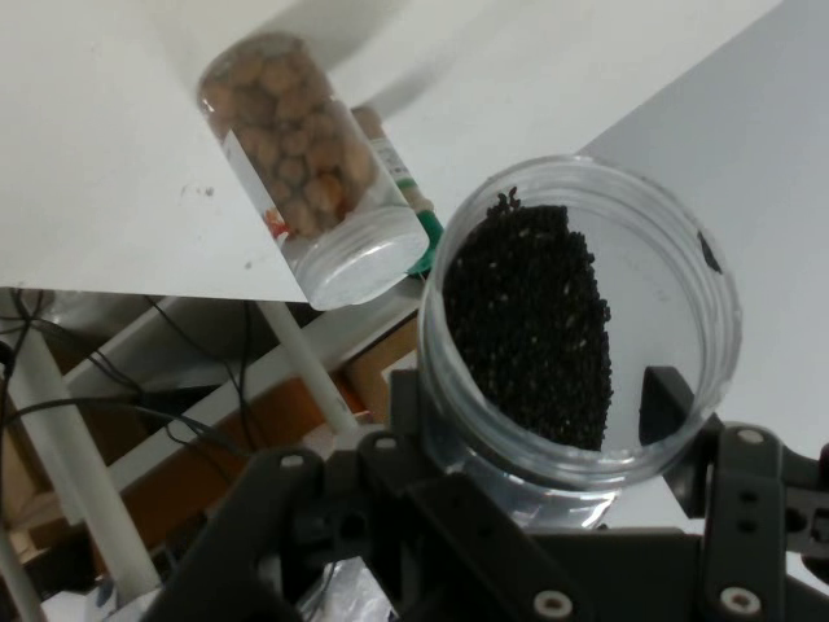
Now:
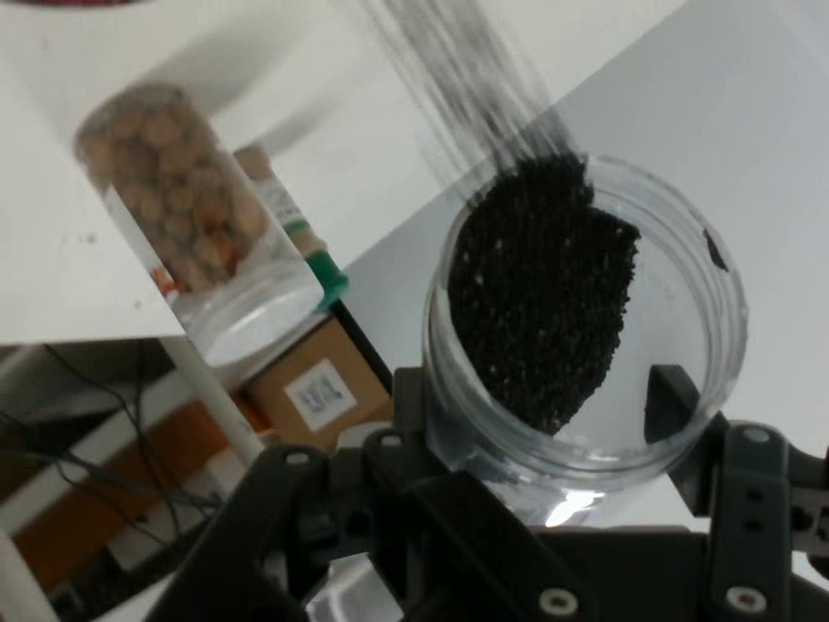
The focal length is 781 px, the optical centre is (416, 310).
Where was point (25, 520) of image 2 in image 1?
[136, 477]
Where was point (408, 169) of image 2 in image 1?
[517, 143]
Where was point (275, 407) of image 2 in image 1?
[371, 390]
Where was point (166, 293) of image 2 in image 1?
[277, 235]
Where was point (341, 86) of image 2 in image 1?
[454, 47]
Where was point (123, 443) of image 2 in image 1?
[229, 411]
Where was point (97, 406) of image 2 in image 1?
[206, 381]
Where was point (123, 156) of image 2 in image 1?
[243, 101]
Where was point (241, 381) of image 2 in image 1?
[340, 362]
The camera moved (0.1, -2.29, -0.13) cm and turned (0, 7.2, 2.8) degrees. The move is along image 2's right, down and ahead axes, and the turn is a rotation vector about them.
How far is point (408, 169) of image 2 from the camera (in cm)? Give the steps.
In image 1: (517, 143)
Lens distortion: small
Corrected for the turn = (517, 143) rotated by (0, -7.2, -2.8) degrees = (410, 142)
Parallax in y = 142 - 169 = -27 px
Pixels from centre = 142 - 310 = -168 px
Depth = (focal length · move down - pixels from centre · move ahead) / parallax = (781 · (-2.29) - (-168) · (-0.13)) / (-27) = (-1788.49 - 21.84) / (-27) = -1810.33 / (-27) = 67.0 cm
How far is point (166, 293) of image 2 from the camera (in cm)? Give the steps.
In image 1: (277, 235)
Lens distortion: small
Corrected for the turn = (277, 235) rotated by (0, -7.2, -2.8) degrees = (169, 242)
Parallax in y = 242 - 293 = -51 px
Pixels from centre = 242 - 310 = -68 px
Depth = (focal length · move down - pixels from centre · move ahead) / parallax = (781 · (-2.29) - (-68) · (-0.13)) / (-51) = (-1788.49 - 8.84) / (-51) = -1797.33 / (-51) = 35.2 cm
